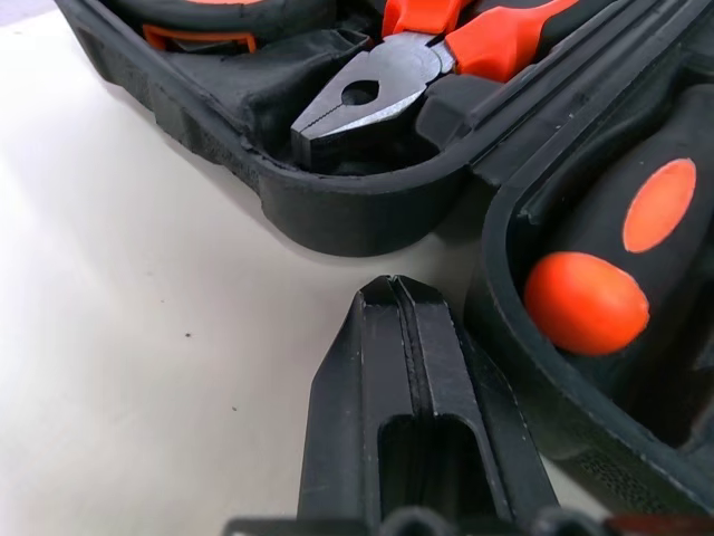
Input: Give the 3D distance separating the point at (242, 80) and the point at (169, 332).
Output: Roughly 5.8 centimetres in a straight line.
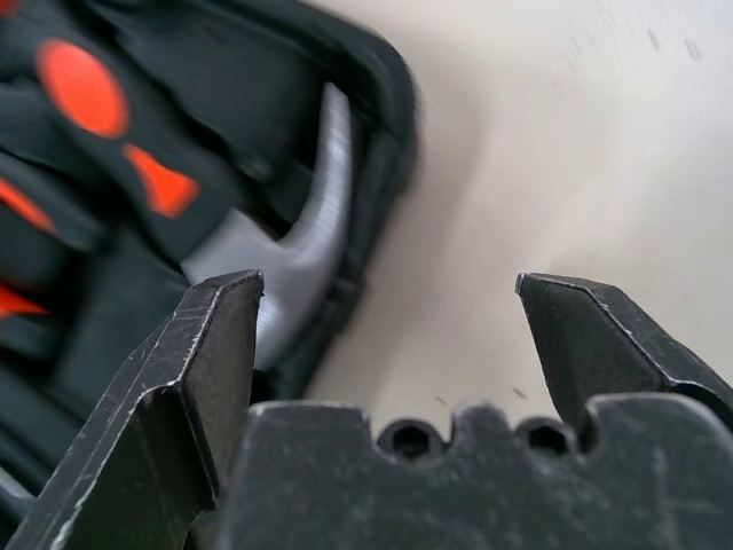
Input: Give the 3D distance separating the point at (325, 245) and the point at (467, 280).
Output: Roughly 4.1 centimetres in a straight line.
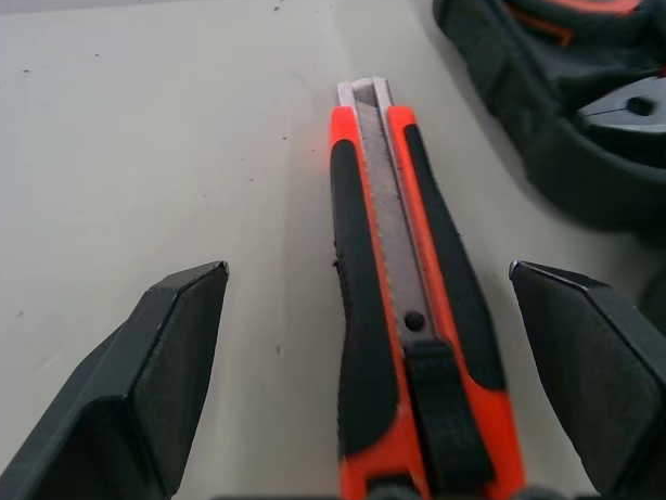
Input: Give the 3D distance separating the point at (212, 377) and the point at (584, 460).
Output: Roughly 7.6 centimetres in a straight line.
